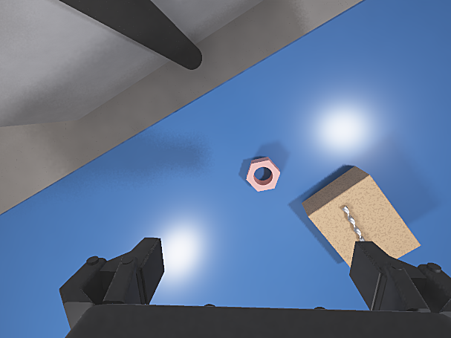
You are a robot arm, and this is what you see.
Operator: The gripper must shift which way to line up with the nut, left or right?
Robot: right
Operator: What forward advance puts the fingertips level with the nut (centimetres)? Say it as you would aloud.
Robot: nineteen centimetres
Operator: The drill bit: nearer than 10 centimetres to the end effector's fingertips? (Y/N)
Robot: N
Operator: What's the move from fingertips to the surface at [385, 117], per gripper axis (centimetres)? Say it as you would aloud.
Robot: right seventeen centimetres, up six centimetres, forward twenty centimetres
